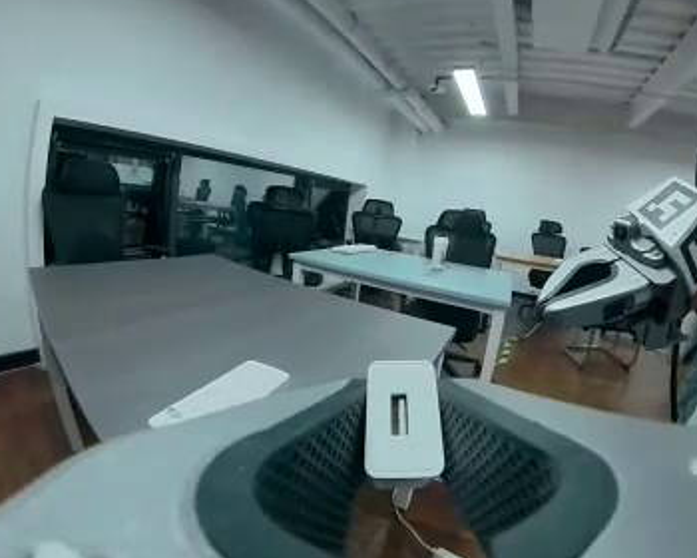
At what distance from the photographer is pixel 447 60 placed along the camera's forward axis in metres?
2.693

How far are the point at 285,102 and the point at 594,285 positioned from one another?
2782 mm

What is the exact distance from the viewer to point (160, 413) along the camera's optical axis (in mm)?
398

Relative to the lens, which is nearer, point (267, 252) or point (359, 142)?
point (267, 252)

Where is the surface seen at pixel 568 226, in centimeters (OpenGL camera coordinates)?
(281.8, 62.4, -320.3)

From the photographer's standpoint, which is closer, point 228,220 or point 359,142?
point 228,220

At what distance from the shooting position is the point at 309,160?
2.856 m

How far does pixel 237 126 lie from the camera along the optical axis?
82.03 inches

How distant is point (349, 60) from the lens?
2.218m

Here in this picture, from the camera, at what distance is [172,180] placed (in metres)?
1.940

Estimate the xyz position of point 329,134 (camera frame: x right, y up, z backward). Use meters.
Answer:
(-0.232, 1.534, -2.995)

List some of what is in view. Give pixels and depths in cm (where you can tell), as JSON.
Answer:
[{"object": "white power strip", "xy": [214, 393], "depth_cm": 42.6}, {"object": "grey table", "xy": [150, 313], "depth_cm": 70.3}, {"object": "small white charger", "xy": [405, 419]}]

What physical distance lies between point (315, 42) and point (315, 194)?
1.650 meters

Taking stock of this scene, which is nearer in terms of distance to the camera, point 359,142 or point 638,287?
point 638,287

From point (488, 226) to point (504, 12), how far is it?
2.451m

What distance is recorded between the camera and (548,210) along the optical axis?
3303 mm

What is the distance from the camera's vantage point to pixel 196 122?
1.796 meters

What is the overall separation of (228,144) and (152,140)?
57.5 centimetres
